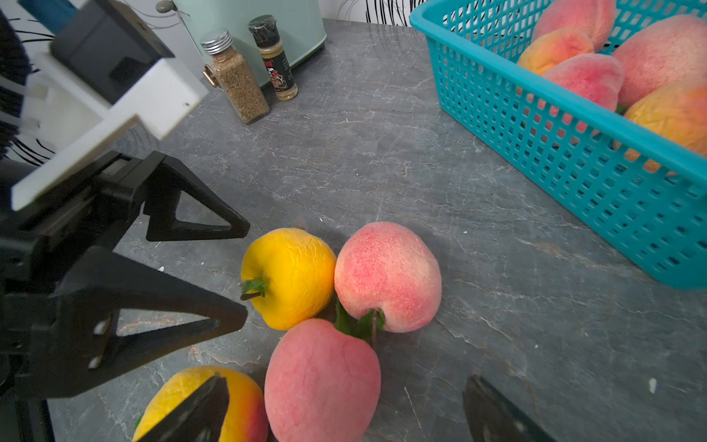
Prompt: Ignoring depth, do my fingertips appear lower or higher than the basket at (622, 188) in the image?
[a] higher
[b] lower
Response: [b] lower

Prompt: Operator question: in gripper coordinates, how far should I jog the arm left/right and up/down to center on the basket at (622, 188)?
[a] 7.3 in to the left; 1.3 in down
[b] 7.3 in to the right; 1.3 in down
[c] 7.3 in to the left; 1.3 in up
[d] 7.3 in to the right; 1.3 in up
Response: [d] 7.3 in to the right; 1.3 in up

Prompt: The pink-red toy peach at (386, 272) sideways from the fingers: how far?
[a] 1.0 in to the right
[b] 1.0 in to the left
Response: [a] 1.0 in to the right

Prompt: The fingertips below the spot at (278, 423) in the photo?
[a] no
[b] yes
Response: [a] no

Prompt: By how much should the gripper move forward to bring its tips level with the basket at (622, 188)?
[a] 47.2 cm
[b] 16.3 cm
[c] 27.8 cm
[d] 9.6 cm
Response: [d] 9.6 cm

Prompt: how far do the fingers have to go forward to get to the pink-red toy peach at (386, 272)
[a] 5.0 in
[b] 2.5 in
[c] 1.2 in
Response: [b] 2.5 in

